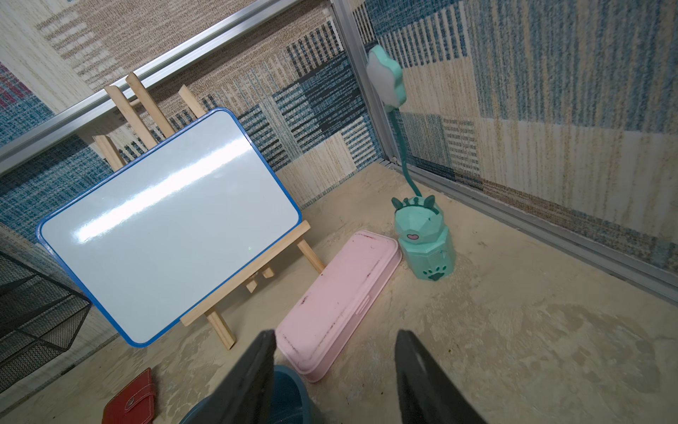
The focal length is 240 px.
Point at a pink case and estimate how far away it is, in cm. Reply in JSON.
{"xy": [314, 331], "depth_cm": 29.6}
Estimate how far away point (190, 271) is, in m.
0.35
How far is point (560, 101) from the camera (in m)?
0.26
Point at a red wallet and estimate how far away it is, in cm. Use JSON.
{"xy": [130, 408], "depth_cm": 35.6}
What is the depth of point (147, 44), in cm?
44.2
